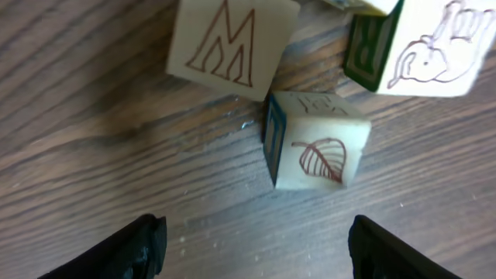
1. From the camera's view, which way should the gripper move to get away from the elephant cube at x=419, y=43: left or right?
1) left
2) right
1
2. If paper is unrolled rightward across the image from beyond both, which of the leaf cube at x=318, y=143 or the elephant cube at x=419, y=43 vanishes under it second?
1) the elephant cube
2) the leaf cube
1
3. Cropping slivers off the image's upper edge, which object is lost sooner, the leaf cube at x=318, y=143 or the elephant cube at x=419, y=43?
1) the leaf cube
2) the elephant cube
2
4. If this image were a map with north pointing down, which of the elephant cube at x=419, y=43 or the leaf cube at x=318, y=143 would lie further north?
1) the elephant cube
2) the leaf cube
2
